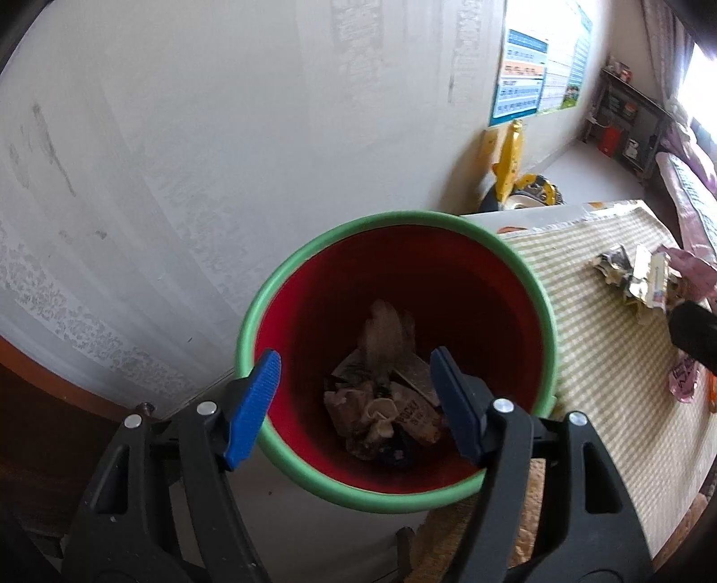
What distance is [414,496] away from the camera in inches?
4.72

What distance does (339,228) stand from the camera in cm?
25.5

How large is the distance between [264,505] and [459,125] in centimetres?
95.5

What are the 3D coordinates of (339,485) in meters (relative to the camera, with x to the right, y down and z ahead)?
(-0.010, 0.114, 0.124)

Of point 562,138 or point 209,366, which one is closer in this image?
point 209,366

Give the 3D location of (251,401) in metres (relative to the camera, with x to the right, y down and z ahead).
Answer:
(-0.035, 0.039, 0.080)

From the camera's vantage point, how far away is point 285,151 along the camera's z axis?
12.43 inches

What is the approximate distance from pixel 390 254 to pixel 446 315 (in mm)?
93

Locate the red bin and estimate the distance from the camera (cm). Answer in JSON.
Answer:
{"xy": [448, 287], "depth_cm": 27.3}

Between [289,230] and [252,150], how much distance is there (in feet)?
0.50

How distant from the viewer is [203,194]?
0.28 m

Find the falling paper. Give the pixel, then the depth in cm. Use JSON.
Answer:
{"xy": [388, 332], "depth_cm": 32.4}

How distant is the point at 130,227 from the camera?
23.5cm

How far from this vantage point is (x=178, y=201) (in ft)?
0.86

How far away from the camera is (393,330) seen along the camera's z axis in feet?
1.06

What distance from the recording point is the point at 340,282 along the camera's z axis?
291 mm

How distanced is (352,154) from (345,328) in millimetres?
257

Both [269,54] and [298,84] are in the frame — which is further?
[298,84]
